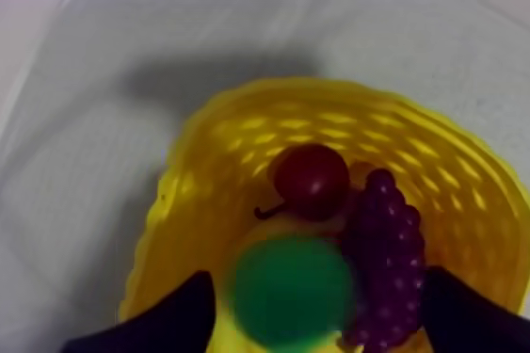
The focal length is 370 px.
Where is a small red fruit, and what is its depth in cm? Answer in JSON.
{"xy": [313, 179], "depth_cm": 23.2}
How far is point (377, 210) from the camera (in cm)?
22.4
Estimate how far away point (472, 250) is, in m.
0.20
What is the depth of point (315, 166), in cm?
23.4
